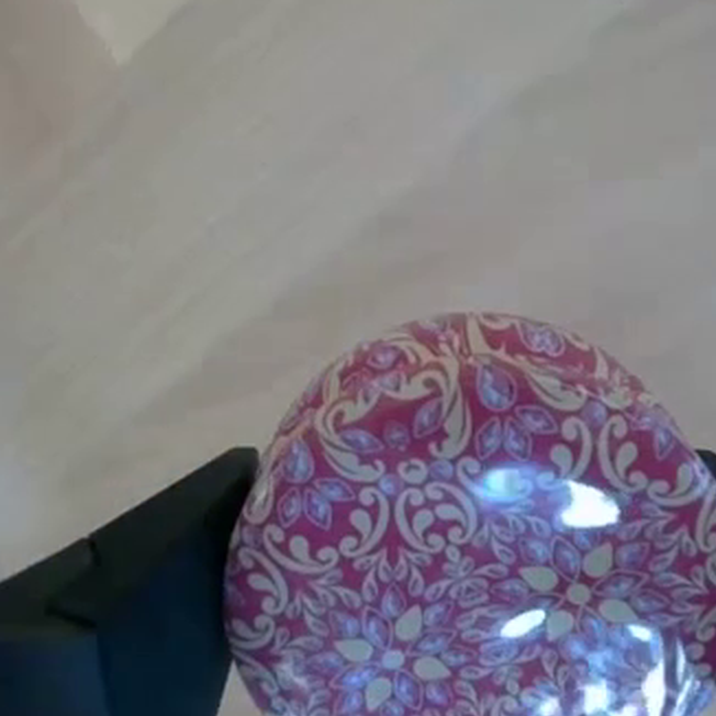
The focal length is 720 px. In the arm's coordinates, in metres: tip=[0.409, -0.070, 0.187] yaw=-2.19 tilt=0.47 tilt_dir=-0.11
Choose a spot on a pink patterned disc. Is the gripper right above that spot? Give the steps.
Pink patterned disc: pixel (488, 554)
Going straight down, the gripper lands at: (479, 483)
Offset right in the image ≈ 0.006 m
Offset up in the image ≈ -0.005 m
Image right, in the arm's axes = (cos(yaw), sin(yaw)) = (cos(-2.19), sin(-2.19)) = (-0.580, -0.814)
Image up, in the arm's axes = (-sin(yaw), cos(yaw)) = (0.814, -0.580)
Move = offset right × image right + offset up × image up = 0.006 × (-0.580, -0.814) + (-0.005) × (0.814, -0.580) = (-0.008, -0.002) m
Goal = tip + move = (0.409, -0.070) + (-0.008, -0.002) = (0.401, -0.072) m
Length of the move = √((-0.008)² + (-0.002)²) = 0.008 m
Lined up (within 0.02 m)? 0.008 < 0.02, so yes
